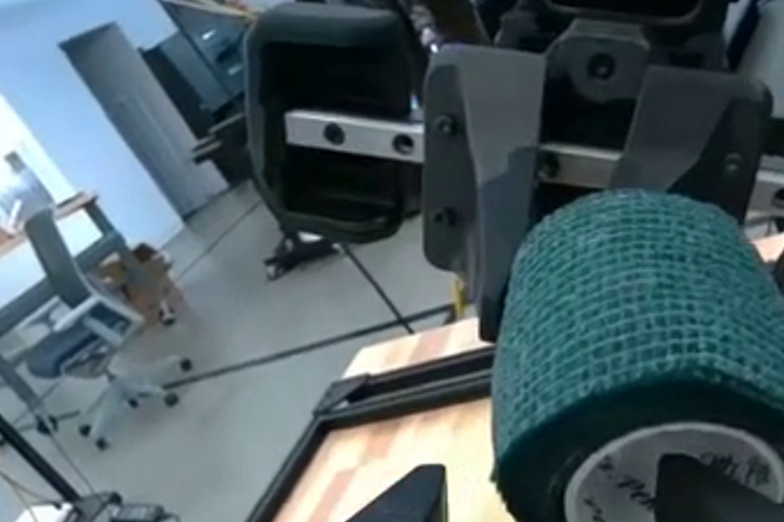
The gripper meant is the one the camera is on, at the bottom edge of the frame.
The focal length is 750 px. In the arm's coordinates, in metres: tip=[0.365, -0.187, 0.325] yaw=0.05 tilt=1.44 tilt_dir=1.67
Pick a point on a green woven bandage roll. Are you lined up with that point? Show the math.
Green woven bandage roll: at (655, 363)
Spot straight below the gripper: (553, 502)
Offset right in the picture: about 0.020 m
Offset up in the picture: about -0.006 m (measured in the arm's xy plane; from this camera angle, the point appears above the landing spot)
Picture right, in the arm's axes = (cos(yaw), sin(yaw)) = (cos(0.05), sin(0.05)) = (0.999, 0.050)
Picture up, in the arm's axes = (-sin(yaw), cos(yaw)) = (-0.050, 0.999)
Move = offset right * picture right + offset up * picture up = 0.020 * (0.999, 0.050) + (-0.006) * (-0.050, 0.999) = (0.020, -0.005) m
New position = tip + move = (0.365, -0.187) + (0.020, -0.005) = (0.385, -0.192) m
Distance to move = sqrt(0.020^2 + (-0.005)^2) = 0.021 m
Lined up (within 0.02 m)? 0.021 >= 0.02, so no
